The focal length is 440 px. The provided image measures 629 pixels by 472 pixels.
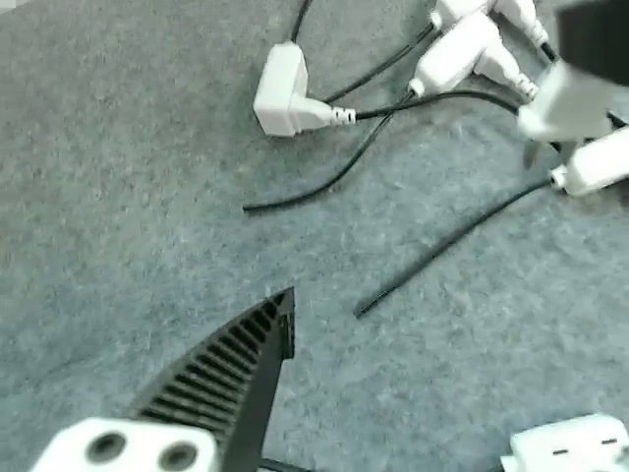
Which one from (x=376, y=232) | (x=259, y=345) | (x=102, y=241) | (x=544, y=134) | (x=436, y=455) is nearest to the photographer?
(x=259, y=345)

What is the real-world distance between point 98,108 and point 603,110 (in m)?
0.30

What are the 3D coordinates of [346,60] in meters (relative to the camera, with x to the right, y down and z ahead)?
(0.021, -0.115, 0.292)

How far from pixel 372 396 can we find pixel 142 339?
139 millimetres

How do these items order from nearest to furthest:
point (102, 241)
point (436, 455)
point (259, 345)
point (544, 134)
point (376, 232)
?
point (259, 345), point (544, 134), point (436, 455), point (376, 232), point (102, 241)

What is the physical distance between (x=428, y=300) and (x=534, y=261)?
0.197ft

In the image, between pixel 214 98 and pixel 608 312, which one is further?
pixel 214 98

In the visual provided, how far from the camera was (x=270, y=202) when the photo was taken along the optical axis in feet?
0.90

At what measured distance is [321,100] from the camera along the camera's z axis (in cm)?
28.7

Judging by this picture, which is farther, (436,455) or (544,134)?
(436,455)

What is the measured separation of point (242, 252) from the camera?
26.9cm

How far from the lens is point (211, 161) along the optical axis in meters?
0.29

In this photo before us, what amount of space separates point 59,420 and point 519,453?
252mm

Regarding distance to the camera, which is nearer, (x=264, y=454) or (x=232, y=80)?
(x=264, y=454)

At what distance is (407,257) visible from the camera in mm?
252

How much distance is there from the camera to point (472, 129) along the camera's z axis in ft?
0.87

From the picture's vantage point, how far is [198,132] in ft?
0.97

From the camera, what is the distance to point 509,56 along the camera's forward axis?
9.89 inches

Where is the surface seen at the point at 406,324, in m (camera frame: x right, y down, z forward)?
(0.051, 0.048, 0.243)

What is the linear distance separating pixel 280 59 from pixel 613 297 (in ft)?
0.73

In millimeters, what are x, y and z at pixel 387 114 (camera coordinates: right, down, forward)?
(43, -71, 260)

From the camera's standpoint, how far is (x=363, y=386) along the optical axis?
0.783 feet

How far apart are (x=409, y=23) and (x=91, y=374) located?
0.969 feet
